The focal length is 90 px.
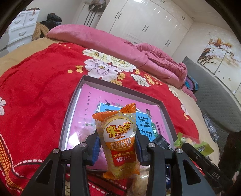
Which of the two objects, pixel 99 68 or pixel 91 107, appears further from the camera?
pixel 99 68

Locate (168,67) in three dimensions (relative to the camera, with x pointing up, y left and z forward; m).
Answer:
(0.346, -0.482, 0.763)

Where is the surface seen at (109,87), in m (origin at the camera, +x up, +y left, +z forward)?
(0.049, 0.029, 0.281)

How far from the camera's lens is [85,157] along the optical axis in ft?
0.213

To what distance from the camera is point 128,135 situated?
9.1 centimetres

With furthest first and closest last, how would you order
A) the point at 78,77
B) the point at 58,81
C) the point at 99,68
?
the point at 99,68, the point at 78,77, the point at 58,81

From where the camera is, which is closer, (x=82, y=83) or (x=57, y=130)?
(x=57, y=130)

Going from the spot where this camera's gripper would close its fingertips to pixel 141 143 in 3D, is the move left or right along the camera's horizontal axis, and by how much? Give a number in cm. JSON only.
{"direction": "right", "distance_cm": 2.2}

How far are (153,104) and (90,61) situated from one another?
0.312 meters

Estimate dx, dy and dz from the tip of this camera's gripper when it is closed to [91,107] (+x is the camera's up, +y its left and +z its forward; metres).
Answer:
(0.025, 0.065, 0.086)

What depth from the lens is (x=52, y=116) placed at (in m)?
0.152

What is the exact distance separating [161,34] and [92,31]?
8.035 feet

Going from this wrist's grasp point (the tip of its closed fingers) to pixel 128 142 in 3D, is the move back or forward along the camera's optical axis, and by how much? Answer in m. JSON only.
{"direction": "back", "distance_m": 0.040}

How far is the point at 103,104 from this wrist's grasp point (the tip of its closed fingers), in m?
0.120

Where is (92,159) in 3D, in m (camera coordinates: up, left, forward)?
(-0.046, 0.022, 0.065)

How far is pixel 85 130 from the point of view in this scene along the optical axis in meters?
0.171

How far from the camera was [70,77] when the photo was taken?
246 mm

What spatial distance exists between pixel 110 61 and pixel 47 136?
0.436 m

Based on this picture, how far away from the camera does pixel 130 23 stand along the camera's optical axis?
1.744 metres

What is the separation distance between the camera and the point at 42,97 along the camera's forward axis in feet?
0.528

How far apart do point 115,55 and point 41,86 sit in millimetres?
472

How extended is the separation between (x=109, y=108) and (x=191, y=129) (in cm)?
41.6

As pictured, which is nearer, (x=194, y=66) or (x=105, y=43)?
(x=105, y=43)

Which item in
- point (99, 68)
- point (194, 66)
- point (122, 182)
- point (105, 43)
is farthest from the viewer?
point (194, 66)

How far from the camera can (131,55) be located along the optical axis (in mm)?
577

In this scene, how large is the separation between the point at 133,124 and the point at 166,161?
2.02 inches

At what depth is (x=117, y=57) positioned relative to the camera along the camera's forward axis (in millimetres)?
535
